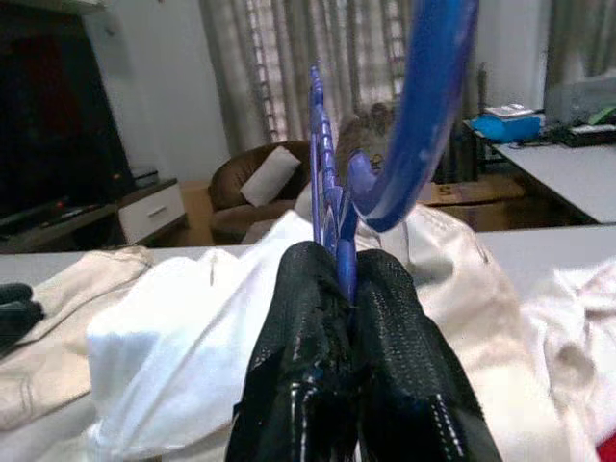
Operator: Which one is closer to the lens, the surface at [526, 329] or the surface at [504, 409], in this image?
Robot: The surface at [504, 409]
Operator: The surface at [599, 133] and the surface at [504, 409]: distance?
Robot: 114.7 centimeters
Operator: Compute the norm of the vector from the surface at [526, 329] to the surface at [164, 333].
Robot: 26.1 centimeters
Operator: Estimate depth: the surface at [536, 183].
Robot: 90.6 centimeters
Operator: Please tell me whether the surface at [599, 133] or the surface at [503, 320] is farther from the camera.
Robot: The surface at [599, 133]
